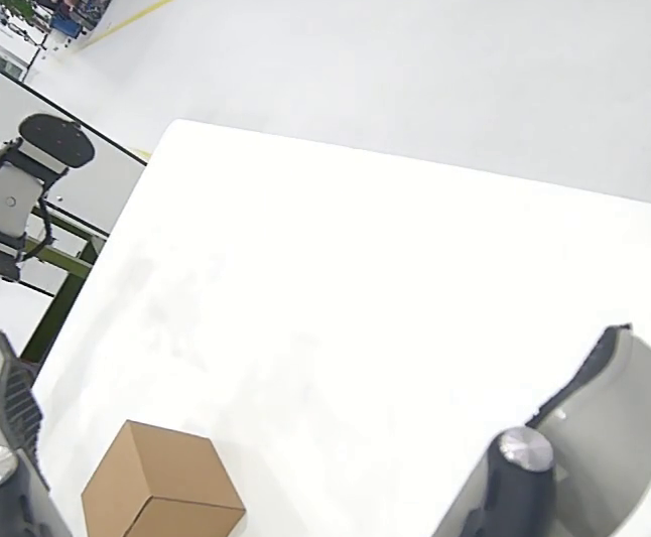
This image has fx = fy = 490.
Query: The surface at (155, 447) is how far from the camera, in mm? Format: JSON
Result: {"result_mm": 341}
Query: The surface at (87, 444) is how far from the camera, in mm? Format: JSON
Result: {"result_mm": 545}
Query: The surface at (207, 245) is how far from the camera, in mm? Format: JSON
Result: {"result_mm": 539}
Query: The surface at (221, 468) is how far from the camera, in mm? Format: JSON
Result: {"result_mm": 366}
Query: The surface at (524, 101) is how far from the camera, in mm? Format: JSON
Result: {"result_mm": 1184}
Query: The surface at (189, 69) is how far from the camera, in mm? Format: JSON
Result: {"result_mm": 2893}
